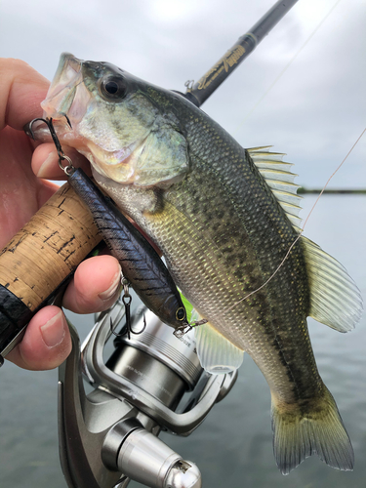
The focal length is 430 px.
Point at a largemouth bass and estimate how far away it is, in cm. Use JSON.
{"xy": [218, 241], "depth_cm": 18.3}
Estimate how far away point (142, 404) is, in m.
0.229
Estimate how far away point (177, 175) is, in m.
0.179
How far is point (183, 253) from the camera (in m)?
0.183
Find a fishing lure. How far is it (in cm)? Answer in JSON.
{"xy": [129, 247], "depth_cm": 16.6}
